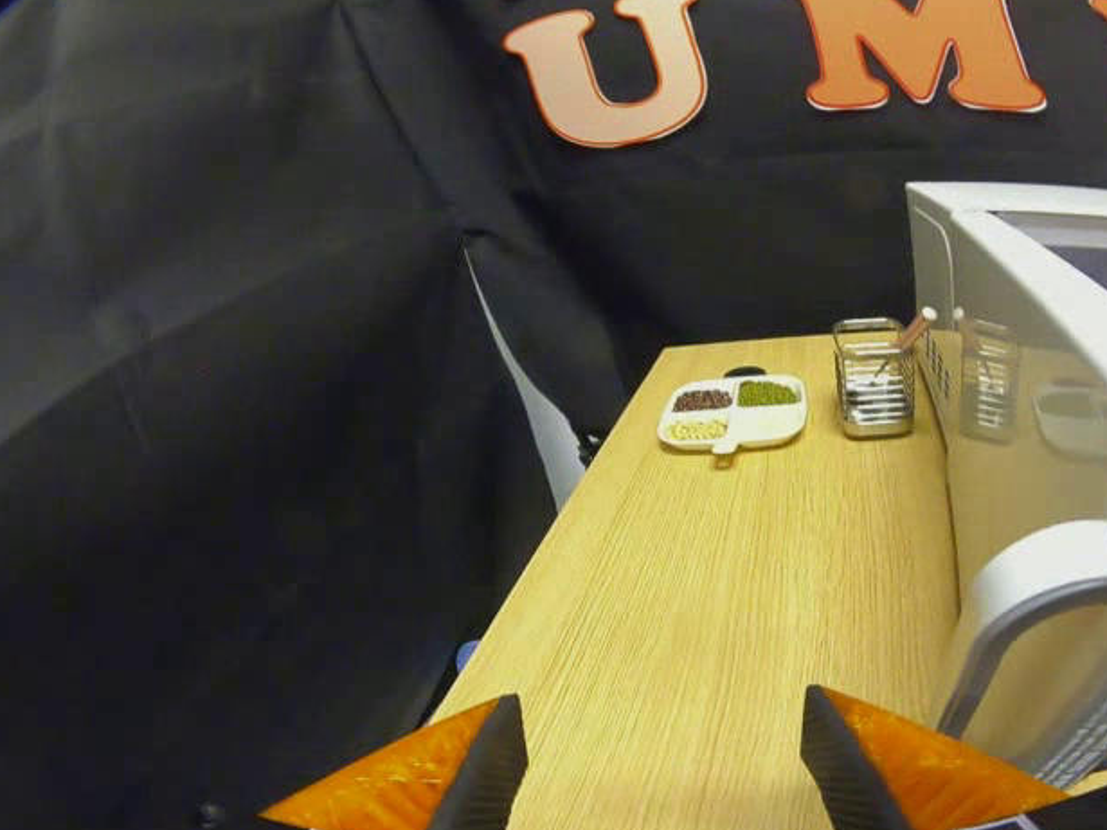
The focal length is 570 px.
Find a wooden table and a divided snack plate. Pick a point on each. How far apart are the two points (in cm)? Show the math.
Wooden table: at (735, 596), depth ≈ 40.5 cm
Divided snack plate: at (735, 411), depth ≈ 63.2 cm
Offset across the image ≈ 18.0 cm
Depth offset = 63.2 − 40.5 = 22.7 cm
Distance = √(offset across the image² + depth offset²) = √(18.0² + 22.7²) = 29.0 cm
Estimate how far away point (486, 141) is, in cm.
83.7
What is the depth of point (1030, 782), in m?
0.076
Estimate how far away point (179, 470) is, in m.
0.477
